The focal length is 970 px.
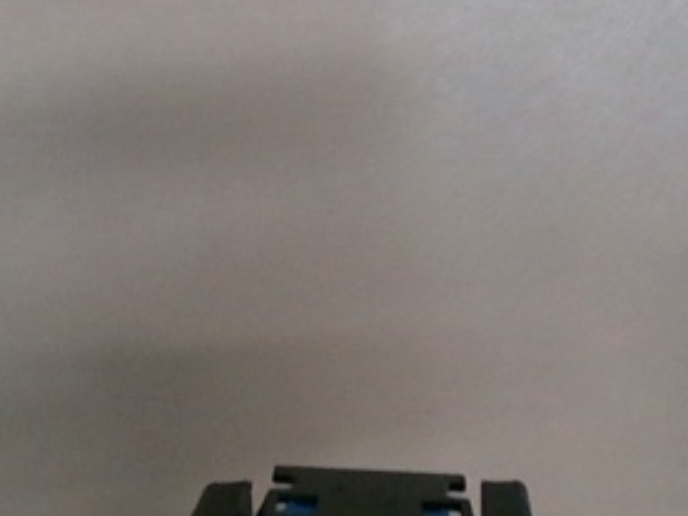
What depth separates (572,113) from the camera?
0.28m

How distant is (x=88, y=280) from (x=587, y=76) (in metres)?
0.16

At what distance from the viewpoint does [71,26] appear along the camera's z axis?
287 millimetres

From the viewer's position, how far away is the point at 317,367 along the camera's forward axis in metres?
0.30

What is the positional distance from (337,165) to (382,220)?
0.02 meters

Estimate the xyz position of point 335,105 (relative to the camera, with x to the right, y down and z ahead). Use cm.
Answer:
(-0.2, -4.6, 28.7)

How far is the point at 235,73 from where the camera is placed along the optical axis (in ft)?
0.94

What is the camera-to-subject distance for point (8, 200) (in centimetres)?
29.9

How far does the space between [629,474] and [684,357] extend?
0.135ft

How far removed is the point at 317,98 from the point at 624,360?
0.12 meters

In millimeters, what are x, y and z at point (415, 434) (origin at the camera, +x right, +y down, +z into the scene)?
(23, 55, 305)

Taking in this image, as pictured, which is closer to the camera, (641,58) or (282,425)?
(641,58)

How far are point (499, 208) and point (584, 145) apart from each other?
3.2cm

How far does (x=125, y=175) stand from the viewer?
29.5cm

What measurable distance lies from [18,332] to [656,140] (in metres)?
0.20

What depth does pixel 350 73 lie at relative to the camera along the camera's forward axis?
0.28m

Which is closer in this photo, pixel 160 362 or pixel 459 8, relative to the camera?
pixel 459 8

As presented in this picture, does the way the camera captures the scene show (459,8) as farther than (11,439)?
No

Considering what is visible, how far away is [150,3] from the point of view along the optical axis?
285 millimetres

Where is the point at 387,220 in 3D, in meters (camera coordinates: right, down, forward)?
(0.014, -0.012, 0.293)

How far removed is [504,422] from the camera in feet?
0.99
